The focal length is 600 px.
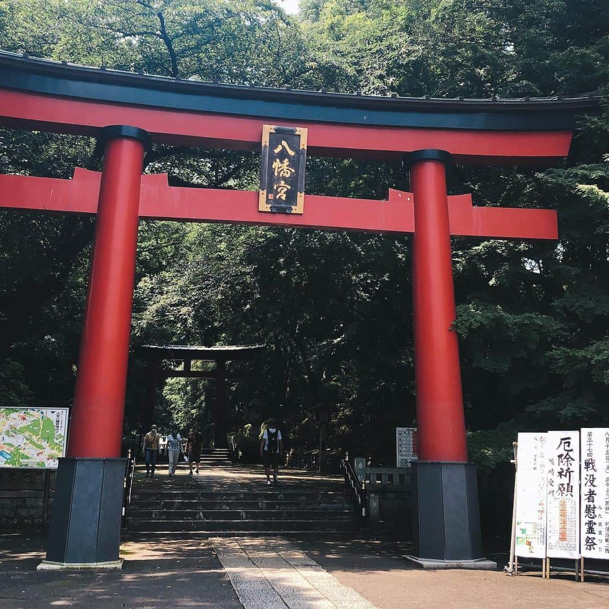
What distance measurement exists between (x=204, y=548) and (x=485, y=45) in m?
12.2

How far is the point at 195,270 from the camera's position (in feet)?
59.2

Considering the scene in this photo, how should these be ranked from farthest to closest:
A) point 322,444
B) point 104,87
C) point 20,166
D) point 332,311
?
point 322,444 → point 332,311 → point 20,166 → point 104,87

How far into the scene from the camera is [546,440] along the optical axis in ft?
24.4

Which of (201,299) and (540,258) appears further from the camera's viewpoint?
(201,299)

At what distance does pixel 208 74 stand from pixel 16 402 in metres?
9.25

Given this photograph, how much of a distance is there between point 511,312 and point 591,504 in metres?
3.66

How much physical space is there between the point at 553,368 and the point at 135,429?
2484cm

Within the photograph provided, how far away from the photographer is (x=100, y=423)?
305 inches

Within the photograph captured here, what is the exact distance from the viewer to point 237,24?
13656 mm

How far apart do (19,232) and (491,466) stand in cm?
1037

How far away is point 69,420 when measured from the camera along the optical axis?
1158cm

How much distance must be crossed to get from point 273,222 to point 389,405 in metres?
9.14

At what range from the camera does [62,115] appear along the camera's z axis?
8656 mm

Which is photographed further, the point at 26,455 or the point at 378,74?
the point at 378,74

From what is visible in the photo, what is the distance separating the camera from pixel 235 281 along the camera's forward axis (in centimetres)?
1741

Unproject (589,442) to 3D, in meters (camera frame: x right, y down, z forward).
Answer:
(3.41, 1.65, 7.12)

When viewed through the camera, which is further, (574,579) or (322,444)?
(322,444)

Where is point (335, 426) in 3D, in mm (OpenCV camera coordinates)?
(1091, 4314, 21125)

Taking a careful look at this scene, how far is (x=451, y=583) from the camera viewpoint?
269 inches

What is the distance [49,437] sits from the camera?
31.5 feet

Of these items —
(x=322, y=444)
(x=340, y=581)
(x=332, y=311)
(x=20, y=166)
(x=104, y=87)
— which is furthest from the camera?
(x=322, y=444)

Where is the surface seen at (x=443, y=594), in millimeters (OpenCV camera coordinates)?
(1457, 3035, 6238)
